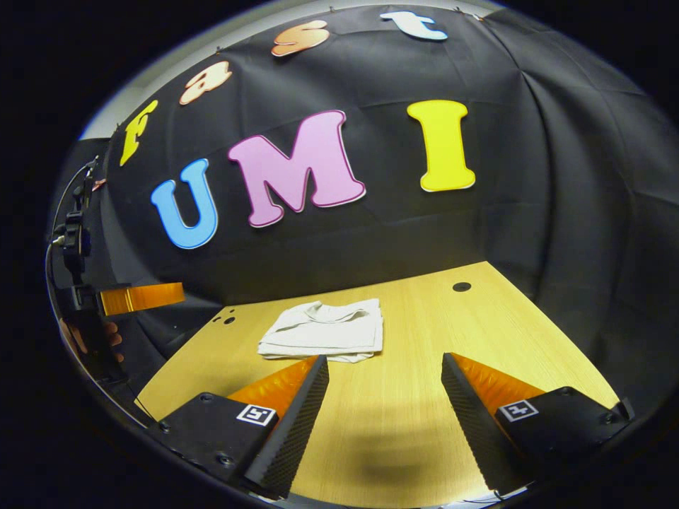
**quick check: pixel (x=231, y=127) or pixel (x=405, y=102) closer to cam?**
pixel (x=405, y=102)

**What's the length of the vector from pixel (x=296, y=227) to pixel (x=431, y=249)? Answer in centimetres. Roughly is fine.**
42 centimetres

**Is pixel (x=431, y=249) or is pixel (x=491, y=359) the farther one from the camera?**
pixel (x=431, y=249)

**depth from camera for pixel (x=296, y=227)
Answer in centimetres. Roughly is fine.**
67 centimetres

